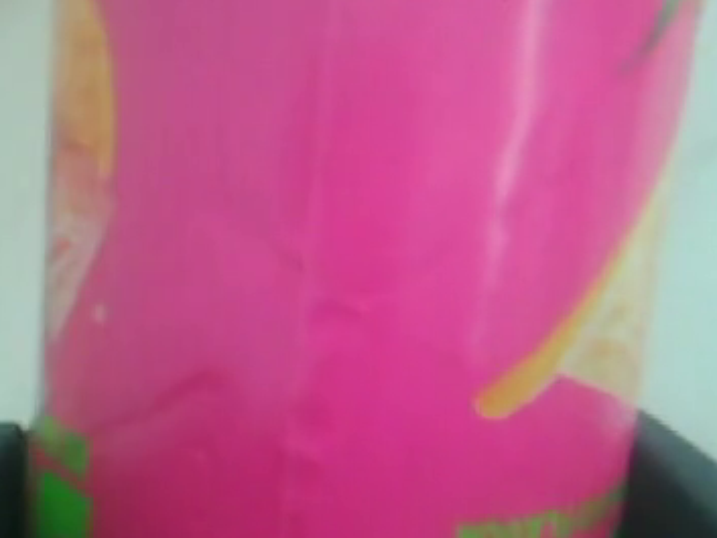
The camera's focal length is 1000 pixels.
**How far is point (399, 17) from me, looking through this camera in meters? Round it. Just the number.**
0.08

**Okay, point (665, 293) versus point (330, 516): which one's closer to the camera?**
point (330, 516)

**Compute the depth of the tube at pixel (346, 271) in camera coordinates. Report lengths in meters. Round it. Just the number.**
0.08

